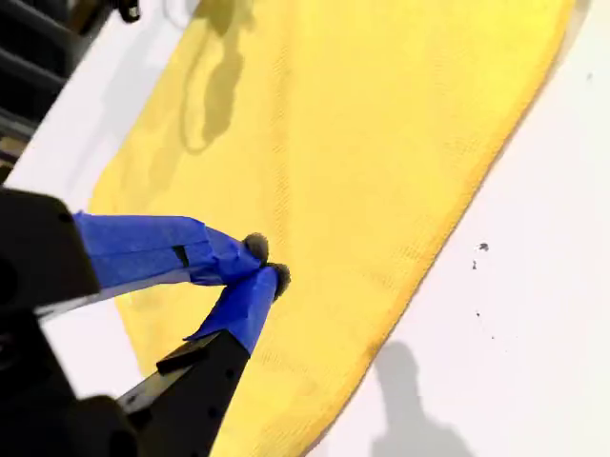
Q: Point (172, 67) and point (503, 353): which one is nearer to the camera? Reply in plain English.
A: Between point (172, 67) and point (503, 353), the one that comes first in depth is point (503, 353).
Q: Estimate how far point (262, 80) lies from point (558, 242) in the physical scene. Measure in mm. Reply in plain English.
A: Taking depth into account, point (558, 242) and point (262, 80) are 216 millimeters apart.
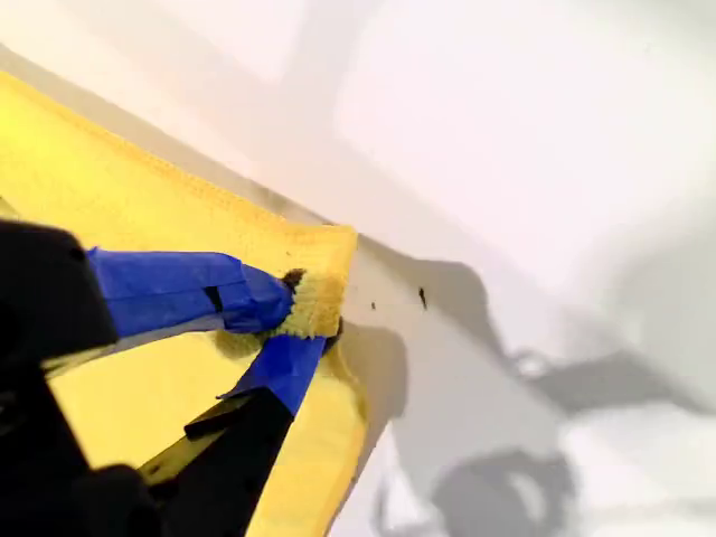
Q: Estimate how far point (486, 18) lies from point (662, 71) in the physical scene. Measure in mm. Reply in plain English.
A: Taking depth into account, point (662, 71) and point (486, 18) are 50 millimeters apart.
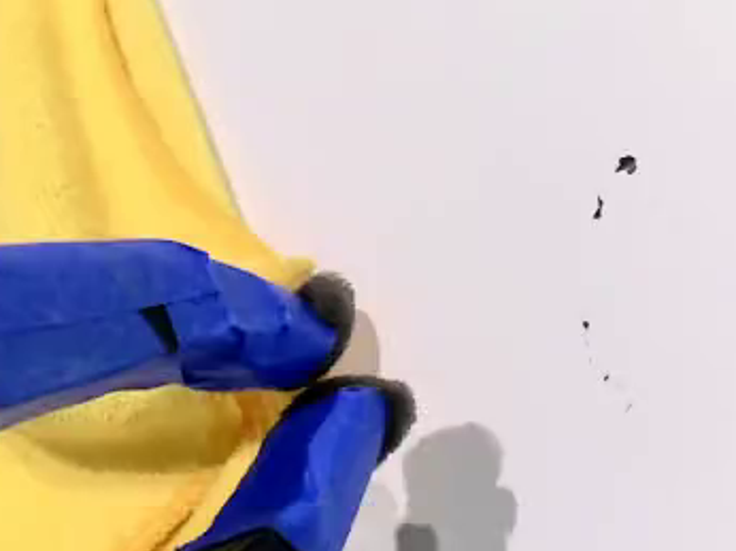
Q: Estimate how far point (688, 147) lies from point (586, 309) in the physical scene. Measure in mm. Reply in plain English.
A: Taking depth into account, point (586, 309) and point (688, 147) are 31 millimeters apart.
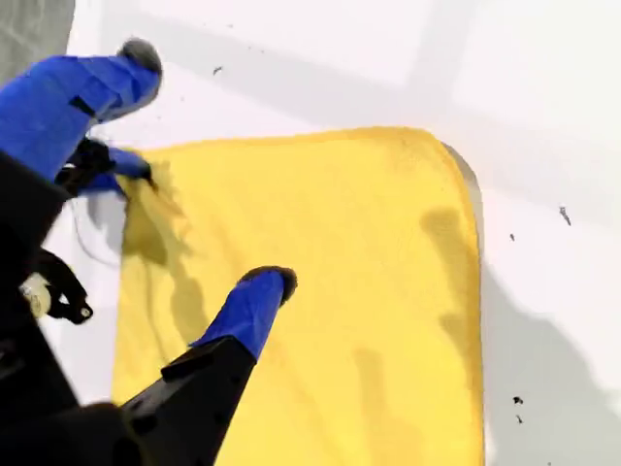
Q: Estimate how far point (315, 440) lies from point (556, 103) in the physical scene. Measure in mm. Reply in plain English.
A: Taking depth into account, point (556, 103) and point (315, 440) are 226 millimeters apart.
